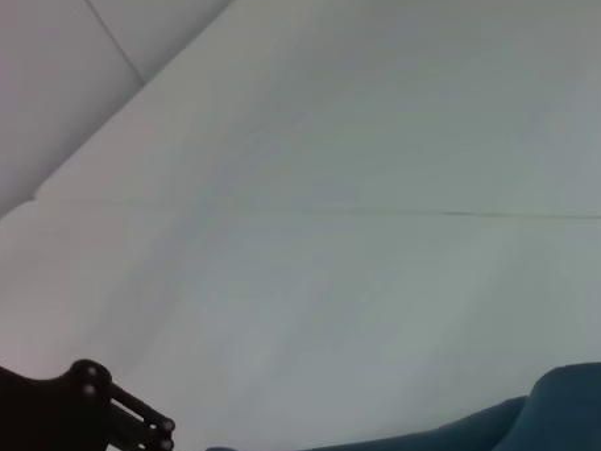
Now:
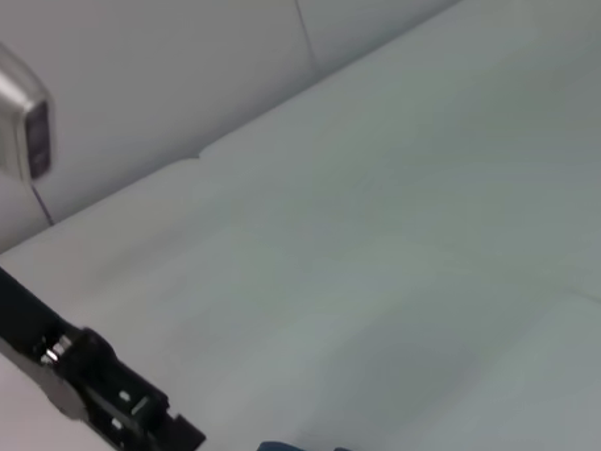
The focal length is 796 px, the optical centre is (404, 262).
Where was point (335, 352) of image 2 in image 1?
[200, 344]
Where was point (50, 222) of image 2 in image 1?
out of view
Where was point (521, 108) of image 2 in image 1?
[342, 53]
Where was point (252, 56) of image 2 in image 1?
[60, 77]
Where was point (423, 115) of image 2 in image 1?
[250, 87]
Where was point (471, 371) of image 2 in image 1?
[336, 319]
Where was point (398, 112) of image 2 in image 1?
[225, 91]
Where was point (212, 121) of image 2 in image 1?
[39, 155]
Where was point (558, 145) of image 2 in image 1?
[383, 77]
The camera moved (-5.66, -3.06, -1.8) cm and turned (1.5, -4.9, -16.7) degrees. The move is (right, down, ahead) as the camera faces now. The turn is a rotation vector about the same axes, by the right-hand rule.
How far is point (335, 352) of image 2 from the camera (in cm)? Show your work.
Match in image 1: (200, 344)
Lens distortion: small
With the camera's turn undone = (200, 344) rotated by (-1.5, 4.9, 16.7) degrees = (252, 312)
Shift in x = 252 - 335 = -83 px
Pixels from centre = 252 - 404 = -152 px
Depth = (focal length × move right - pixels from centre × move ahead) / shift = (796 × (-5.66) - (-152) × (-1.8)) / (-83) = (-4505.36 - 273.6) / (-83) = -4778.96 / (-83) = 57.6 cm
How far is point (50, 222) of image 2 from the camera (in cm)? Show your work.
Match in image 1: out of view, so can't triangulate
Depth ≈ 89.0 cm
